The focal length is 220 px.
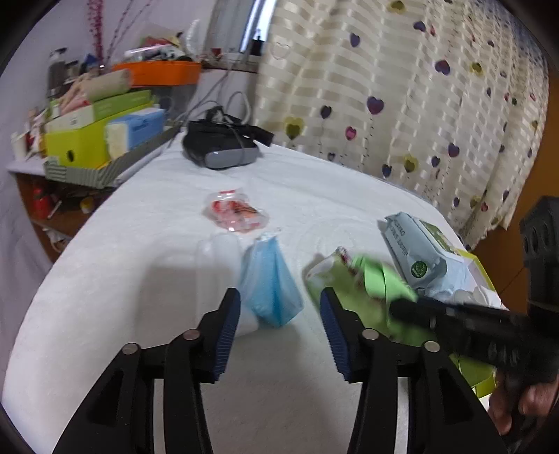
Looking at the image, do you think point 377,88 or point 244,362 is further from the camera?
point 377,88

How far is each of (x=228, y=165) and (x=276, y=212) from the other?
139 mm

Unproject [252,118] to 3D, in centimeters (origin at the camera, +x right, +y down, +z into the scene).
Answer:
(-7.1, -32.3, 51.9)

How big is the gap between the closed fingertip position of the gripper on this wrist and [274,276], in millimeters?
46

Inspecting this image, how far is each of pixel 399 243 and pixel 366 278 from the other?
7.07 inches

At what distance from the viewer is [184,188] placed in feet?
0.961

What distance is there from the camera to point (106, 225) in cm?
20.2

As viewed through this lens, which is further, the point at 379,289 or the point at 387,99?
the point at 387,99

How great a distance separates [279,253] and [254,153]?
0.266 metres

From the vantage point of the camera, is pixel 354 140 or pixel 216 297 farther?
pixel 354 140

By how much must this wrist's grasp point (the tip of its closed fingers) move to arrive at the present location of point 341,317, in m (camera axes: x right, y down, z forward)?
(0.028, 0.001, -0.042)

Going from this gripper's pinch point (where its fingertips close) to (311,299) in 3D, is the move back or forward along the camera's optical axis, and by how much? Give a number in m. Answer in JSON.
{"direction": "forward", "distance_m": 0.077}

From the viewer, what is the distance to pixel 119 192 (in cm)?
25.1

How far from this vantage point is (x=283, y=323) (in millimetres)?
173

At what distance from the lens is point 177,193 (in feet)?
0.922

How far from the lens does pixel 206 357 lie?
6.7cm

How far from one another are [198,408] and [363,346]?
2.44 inches

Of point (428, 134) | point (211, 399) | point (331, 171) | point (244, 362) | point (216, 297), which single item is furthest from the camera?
point (428, 134)

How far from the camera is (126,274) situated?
16.9 centimetres

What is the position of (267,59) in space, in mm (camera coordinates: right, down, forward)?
(-30, -452, 409)

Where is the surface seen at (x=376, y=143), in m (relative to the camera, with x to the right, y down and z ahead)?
(0.339, -0.328, 0.641)

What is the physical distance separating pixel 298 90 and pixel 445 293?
60.9 cm

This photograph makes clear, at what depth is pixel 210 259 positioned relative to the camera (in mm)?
190

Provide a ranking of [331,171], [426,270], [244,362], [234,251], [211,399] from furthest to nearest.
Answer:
[331,171] > [426,270] > [234,251] > [244,362] > [211,399]

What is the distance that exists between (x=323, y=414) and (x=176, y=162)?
41.7cm

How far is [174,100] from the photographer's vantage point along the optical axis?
52.1 centimetres

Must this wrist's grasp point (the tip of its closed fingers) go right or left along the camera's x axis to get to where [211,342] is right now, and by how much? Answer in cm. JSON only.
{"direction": "left", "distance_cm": 2.6}
